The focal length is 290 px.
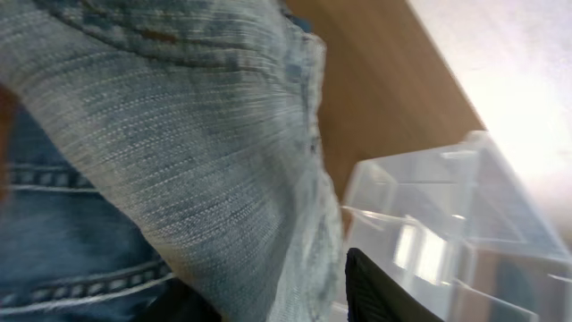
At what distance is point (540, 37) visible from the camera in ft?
1.32

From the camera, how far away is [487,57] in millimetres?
462

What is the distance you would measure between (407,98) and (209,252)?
423 millimetres

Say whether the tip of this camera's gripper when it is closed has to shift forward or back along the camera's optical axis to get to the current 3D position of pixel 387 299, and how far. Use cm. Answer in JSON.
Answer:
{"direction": "back", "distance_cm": 3.4}

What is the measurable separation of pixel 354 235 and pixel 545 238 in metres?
0.29

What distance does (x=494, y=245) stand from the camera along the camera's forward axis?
1.643 feet

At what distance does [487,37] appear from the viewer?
43.4cm

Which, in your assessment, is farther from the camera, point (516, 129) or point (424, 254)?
point (516, 129)

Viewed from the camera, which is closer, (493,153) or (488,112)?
(493,153)

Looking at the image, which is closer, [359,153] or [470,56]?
[359,153]

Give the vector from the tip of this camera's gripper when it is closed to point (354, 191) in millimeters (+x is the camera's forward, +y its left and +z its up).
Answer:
(259, -82, -3)

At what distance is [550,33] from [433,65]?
14.5cm

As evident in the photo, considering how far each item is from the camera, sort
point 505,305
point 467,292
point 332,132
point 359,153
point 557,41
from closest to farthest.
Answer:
point 332,132, point 359,153, point 557,41, point 505,305, point 467,292

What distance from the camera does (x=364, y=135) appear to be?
371 millimetres

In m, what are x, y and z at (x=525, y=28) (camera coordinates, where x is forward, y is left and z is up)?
(0.400, -0.330, 0.186)

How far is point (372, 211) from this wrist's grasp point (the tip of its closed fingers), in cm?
30.0

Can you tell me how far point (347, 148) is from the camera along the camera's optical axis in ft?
1.15

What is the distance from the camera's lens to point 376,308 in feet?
0.21

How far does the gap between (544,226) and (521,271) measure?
0.13 metres

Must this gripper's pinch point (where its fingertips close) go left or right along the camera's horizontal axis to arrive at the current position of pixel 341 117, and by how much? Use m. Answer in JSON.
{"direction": "right", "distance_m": 0.065}

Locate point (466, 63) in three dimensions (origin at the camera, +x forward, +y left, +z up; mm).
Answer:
(488, -302, 167)

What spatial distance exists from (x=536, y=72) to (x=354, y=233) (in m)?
0.39

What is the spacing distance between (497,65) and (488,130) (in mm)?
171

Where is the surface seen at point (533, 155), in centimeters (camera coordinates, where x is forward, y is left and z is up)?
(59.4, -50.7, 1.4)

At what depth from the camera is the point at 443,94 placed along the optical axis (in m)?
0.50

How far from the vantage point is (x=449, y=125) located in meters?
0.51

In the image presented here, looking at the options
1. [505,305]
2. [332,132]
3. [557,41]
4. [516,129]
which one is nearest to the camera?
[332,132]
